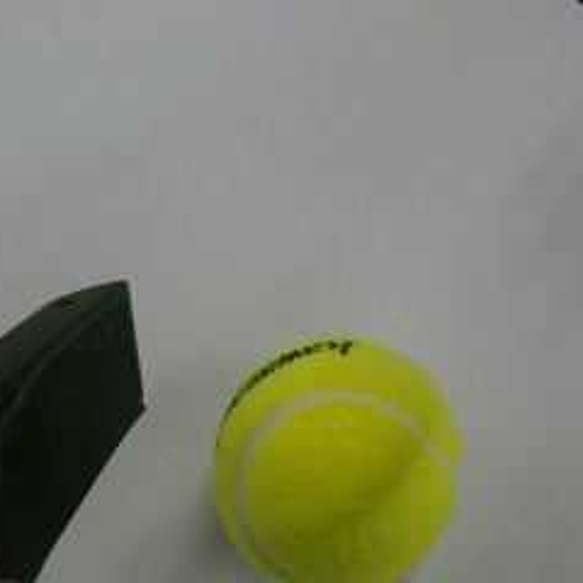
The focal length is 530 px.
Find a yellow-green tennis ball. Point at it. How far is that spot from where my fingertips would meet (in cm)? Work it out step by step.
Where the fingertips would meet: at (389, 301), depth ≈ 11.2 cm
Yellow-green tennis ball: at (336, 453), depth ≈ 11.7 cm
Forward = object depth − fingertip depth = 11.7 − 11.2 = 0.5 cm
Right of the fingertips ≈ -1.1 cm
Down from the fingertips ≈ 3.4 cm
Straight-line distance = √(forward² + right² + down²) = √(0.5² + (-1.1)² + 3.4²) = 3.6 cm
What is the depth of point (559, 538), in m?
0.19
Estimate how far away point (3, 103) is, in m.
0.22
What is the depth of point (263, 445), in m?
0.12
